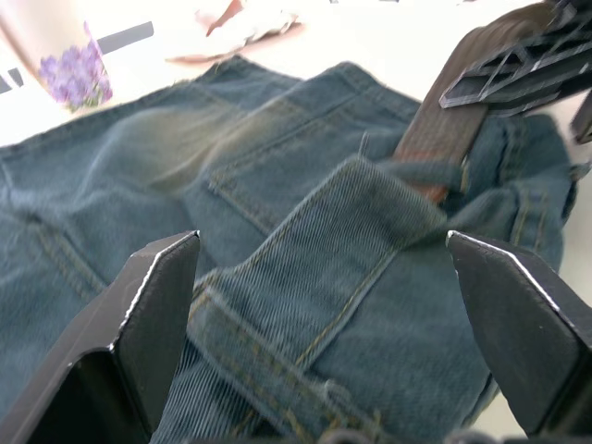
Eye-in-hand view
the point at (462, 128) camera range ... 187 millimetres
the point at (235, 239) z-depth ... 188 millimetres
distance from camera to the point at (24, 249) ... 211 millimetres
